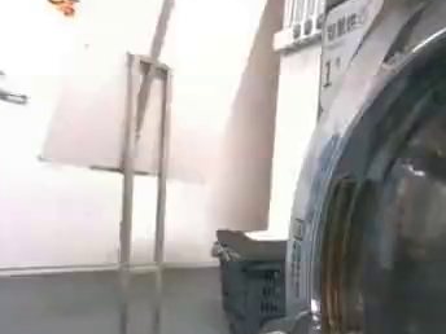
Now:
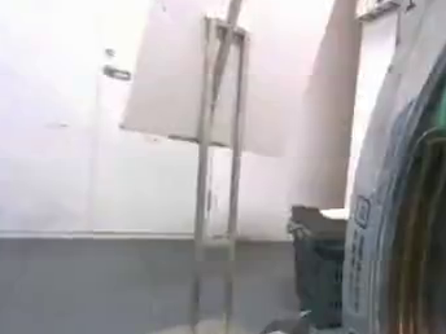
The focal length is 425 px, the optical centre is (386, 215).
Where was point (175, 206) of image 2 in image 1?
[88, 237]
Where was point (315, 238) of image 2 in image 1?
[242, 260]
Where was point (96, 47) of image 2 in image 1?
out of view
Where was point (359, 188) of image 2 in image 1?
[296, 207]
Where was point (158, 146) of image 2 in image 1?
[64, 175]
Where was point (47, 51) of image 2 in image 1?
out of view
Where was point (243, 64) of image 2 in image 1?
[166, 97]
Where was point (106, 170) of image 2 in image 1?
[0, 200]
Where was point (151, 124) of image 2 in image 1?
[72, 156]
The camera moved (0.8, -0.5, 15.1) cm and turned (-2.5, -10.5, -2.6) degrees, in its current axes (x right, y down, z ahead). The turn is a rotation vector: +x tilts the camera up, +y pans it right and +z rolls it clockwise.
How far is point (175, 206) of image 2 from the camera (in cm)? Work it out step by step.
In image 1: (88, 237)
Lens distortion: too large to triangulate
Depth by eye ≈ 307.9 cm
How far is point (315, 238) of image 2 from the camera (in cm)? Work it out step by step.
In image 1: (242, 260)
Lens distortion: small
With the camera's turn undone = (242, 260) rotated by (2.5, 10.5, 2.6) degrees = (324, 235)
Disparity in x = 324 − 315 = 9 px, too small to triangulate
Depth by eye ≈ 154.7 cm
